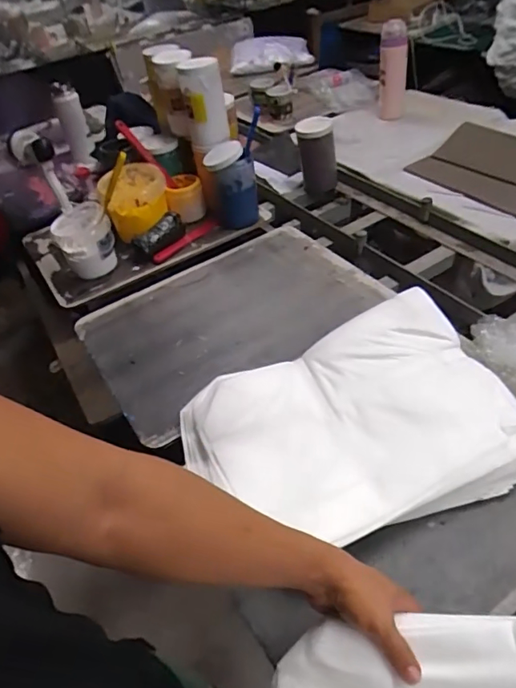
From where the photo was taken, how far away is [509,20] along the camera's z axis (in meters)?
1.947

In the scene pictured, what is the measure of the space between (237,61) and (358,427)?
1.925 meters

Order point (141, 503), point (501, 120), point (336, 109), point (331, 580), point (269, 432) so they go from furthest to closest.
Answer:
point (336, 109) > point (501, 120) > point (269, 432) > point (331, 580) > point (141, 503)

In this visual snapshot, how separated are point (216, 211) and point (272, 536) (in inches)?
39.15

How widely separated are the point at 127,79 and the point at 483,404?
2.501 metres

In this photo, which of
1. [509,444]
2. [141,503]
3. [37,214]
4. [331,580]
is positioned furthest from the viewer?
[37,214]

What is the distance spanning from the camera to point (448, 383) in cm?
72.4

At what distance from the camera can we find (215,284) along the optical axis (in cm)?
109.0

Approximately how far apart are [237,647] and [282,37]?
2.285 metres

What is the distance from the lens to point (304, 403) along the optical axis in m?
0.763

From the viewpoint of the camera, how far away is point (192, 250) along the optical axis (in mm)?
1205

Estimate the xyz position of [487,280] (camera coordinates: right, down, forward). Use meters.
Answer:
(0.534, -0.148, 1.157)

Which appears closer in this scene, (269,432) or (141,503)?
(141,503)

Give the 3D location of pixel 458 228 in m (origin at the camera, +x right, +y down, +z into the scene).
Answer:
(0.468, -0.268, 1.160)

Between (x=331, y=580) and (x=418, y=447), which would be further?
(x=418, y=447)

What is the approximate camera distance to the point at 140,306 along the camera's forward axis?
1.067 m

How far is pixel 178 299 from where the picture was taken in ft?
3.468

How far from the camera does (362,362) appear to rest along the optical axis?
2.578 ft

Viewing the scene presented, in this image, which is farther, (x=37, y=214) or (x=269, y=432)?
(x=37, y=214)

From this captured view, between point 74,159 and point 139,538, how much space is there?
1500 millimetres

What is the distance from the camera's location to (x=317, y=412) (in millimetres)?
751

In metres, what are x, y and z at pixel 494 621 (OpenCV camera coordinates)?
(0.230, 0.270, 0.484)

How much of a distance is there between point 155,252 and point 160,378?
1.284 ft
